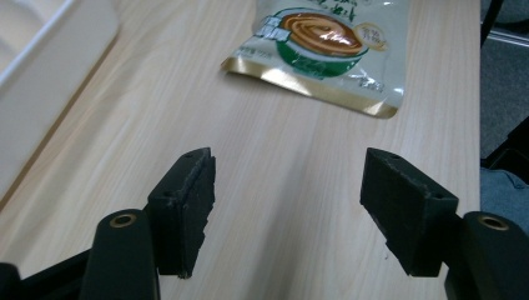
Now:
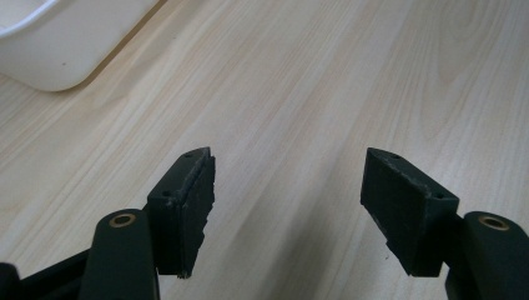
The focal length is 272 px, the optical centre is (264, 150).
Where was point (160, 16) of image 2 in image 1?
[46, 160]
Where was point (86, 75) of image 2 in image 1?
out of view
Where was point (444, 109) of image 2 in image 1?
[358, 246]
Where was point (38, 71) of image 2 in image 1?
out of view
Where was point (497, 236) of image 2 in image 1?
on the gripper
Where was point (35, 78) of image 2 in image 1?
out of view
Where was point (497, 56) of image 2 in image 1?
hidden
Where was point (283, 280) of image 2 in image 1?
out of view
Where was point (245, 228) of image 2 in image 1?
out of view
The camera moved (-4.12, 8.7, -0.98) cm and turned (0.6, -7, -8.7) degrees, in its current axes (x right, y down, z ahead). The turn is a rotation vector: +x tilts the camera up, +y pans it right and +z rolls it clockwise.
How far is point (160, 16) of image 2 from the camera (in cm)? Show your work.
Same point in image 1: (46, 160)
Lens distortion: small
With the camera's turn undone = (46, 160) rotated by (-0.6, 7, 8.7) degrees = (97, 134)
Disparity in y = 134 − 16 = 118 px
Pixels from centre = 134 − 150 = -16 px
Depth = (focal length × move down − pixels from centre × move ahead) / disparity = (272 × 8.7 − (-16) × (-0.98)) / 118 = (2366.4 − 15.68) / 118 = 2350.72 / 118 = 19.9 cm
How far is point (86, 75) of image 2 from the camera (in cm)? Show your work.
Same point in image 1: out of view, so can't triangulate
Depth ≈ 16.6 cm
